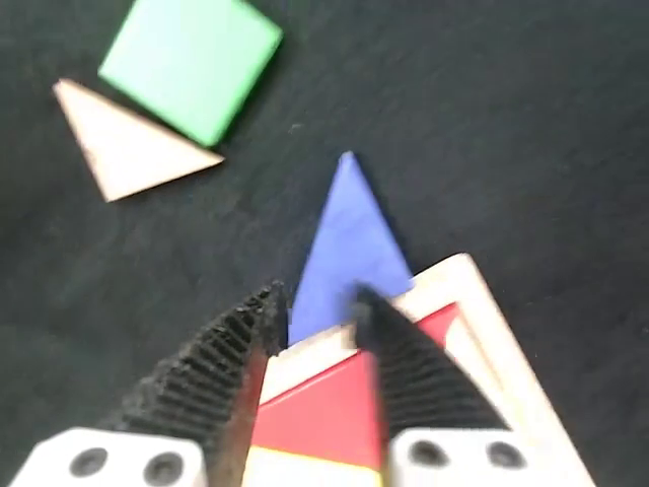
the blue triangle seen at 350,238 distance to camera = 147 mm
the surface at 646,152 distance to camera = 140 mm
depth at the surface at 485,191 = 144 mm
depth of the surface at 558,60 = 131 mm
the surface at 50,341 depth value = 160 mm
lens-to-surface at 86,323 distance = 157 mm
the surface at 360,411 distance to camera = 168 mm
